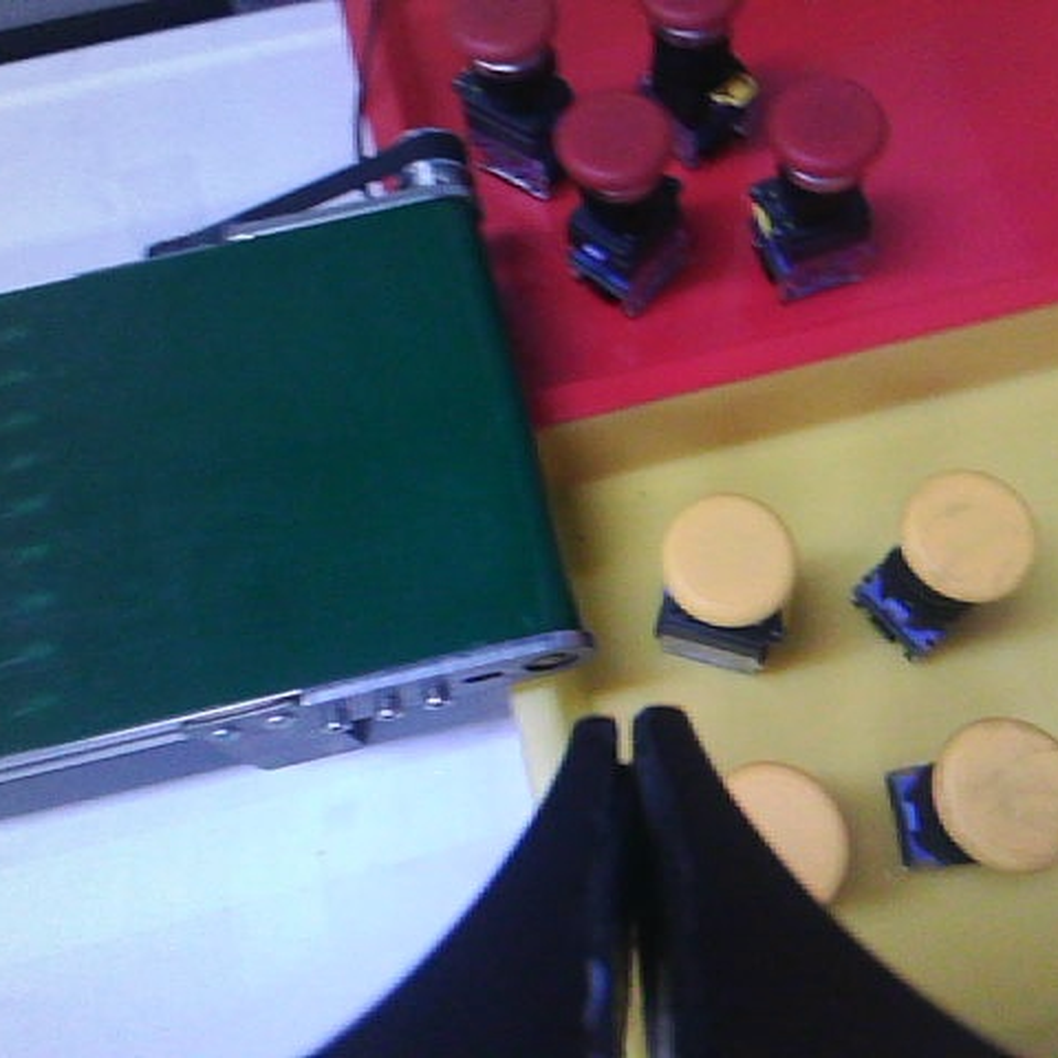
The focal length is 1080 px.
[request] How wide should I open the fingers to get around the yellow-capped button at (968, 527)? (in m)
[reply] around 0.037 metres
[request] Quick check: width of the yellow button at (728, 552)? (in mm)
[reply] around 36 millimetres
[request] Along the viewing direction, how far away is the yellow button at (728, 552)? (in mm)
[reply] around 297 millimetres
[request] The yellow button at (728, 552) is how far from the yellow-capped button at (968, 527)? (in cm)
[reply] around 6.7 centimetres
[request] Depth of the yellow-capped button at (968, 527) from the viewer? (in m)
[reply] around 0.301 metres
